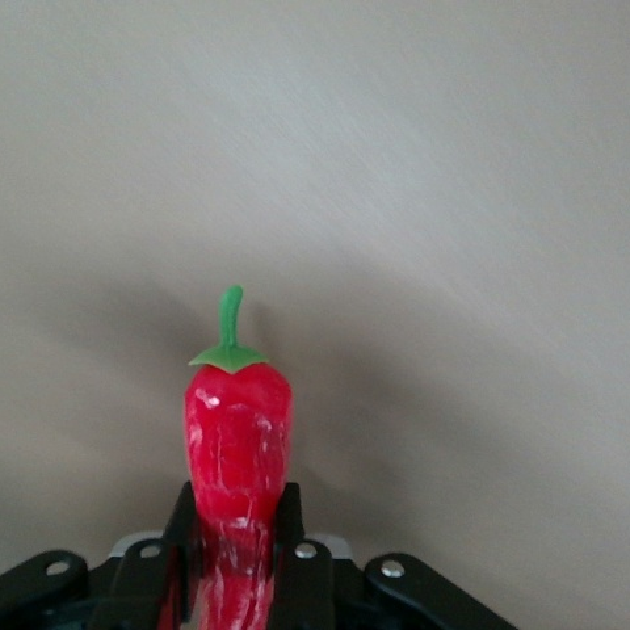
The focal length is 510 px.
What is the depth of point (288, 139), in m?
0.17
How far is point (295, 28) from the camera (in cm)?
16.1
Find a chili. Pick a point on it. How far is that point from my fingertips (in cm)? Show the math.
Where the fingertips would meet: at (239, 513), depth ~ 16.4 cm
Chili: at (239, 433), depth ~ 12.8 cm
Forward = object depth - fingertip depth = 12.8 - 16.4 = -3.6 cm
Right of the fingertips ~ 0.2 cm
Down from the fingertips ~ -3.4 cm
Distance = sqrt(forward**2 + right**2 + down**2) = sqrt((-3.6)**2 + 0.2**2 + (-3.4)**2) = 5.0 cm
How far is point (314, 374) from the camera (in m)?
0.18
